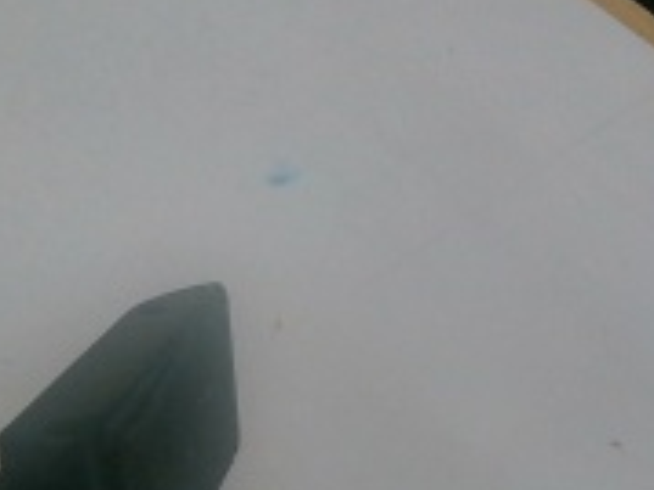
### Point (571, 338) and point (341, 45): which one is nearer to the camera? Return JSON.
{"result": "point (571, 338)"}

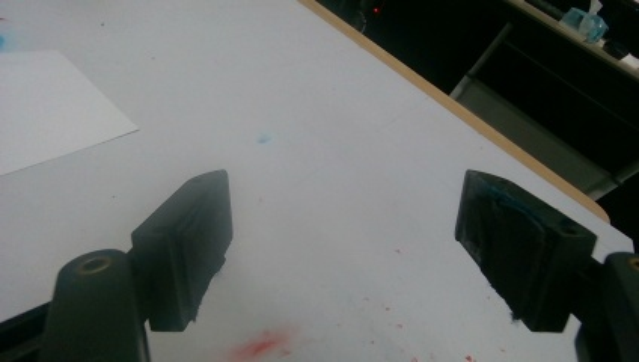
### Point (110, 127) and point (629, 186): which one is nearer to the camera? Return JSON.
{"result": "point (110, 127)"}

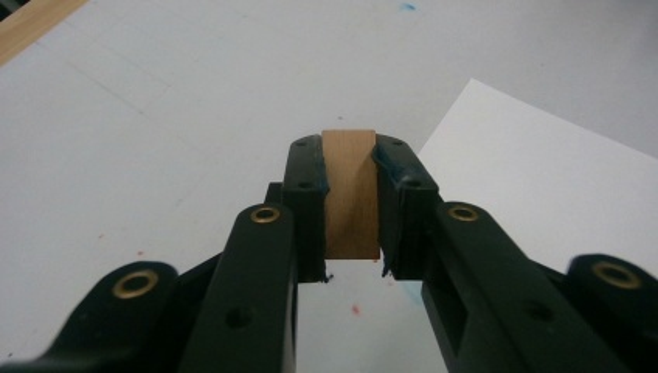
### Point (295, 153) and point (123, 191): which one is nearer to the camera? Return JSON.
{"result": "point (295, 153)"}

